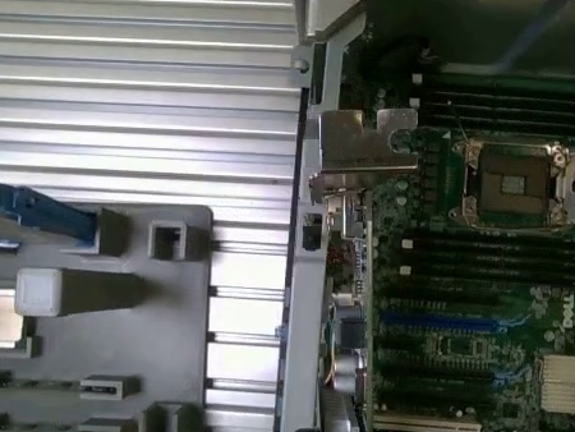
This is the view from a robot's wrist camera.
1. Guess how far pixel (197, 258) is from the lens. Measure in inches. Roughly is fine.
17 in
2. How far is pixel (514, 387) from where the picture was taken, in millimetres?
387 mm
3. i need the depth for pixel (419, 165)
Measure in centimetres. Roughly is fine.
42 cm
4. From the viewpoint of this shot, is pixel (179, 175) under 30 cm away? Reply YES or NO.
NO
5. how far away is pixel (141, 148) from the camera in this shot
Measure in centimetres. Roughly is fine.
46 cm
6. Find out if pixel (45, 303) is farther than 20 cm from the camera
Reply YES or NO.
YES
